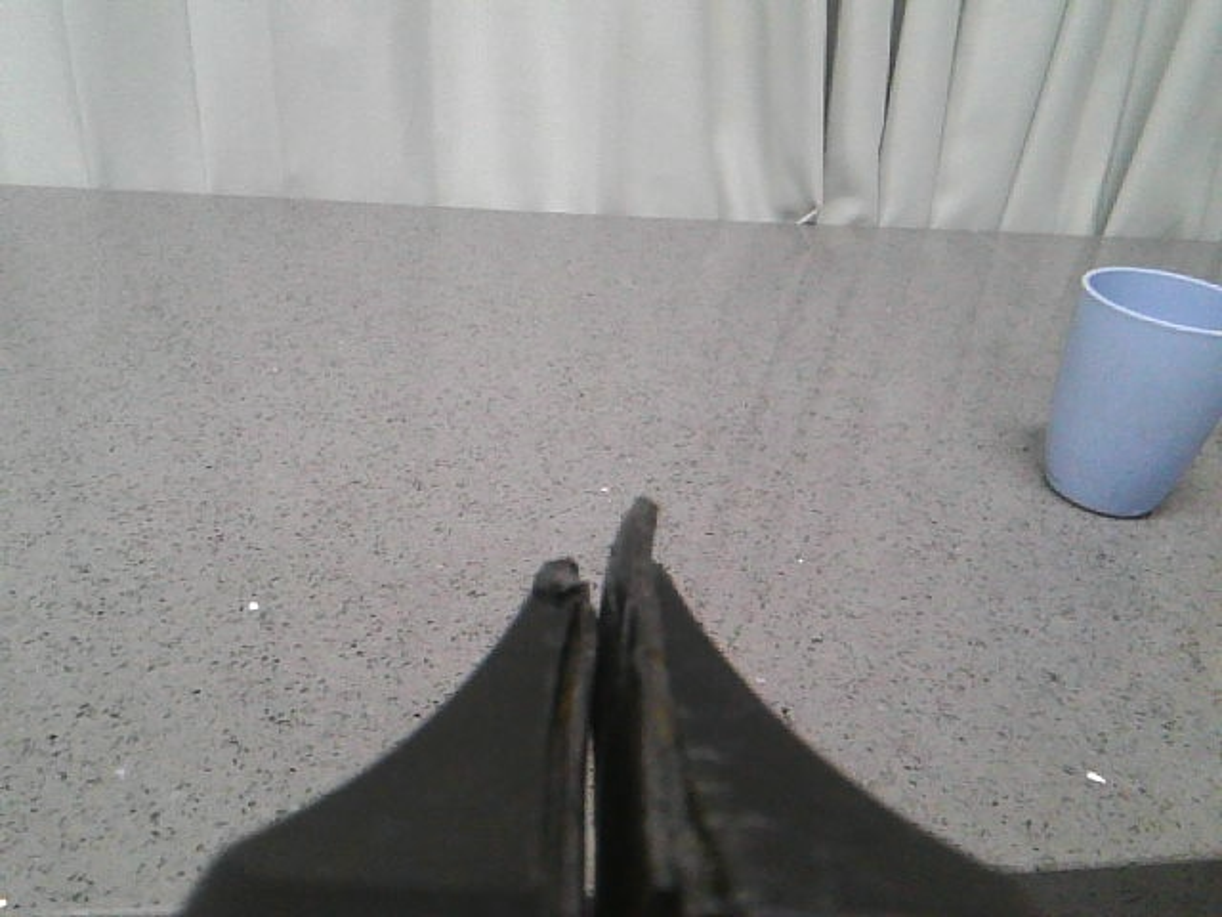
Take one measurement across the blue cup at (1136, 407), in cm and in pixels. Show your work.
Physical span ~ 12.1 cm
Opposite edges: (1113, 514), (1167, 272)
Span in the image = sqrt((1167 - 1113)**2 + (514 - 272)**2) = 248 px
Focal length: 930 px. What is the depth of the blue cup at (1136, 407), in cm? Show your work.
Depth = focal length * physical span / span in the image = 930 * 12.1 / 248 = 45.4 cm
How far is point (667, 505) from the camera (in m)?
0.443
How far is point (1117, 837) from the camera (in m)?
0.300
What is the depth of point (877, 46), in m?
0.781
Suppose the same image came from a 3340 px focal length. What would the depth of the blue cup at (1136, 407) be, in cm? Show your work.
Depth = focal length * physical span / span in the image = 3340 * 12.1 / 248 = 163.0 cm
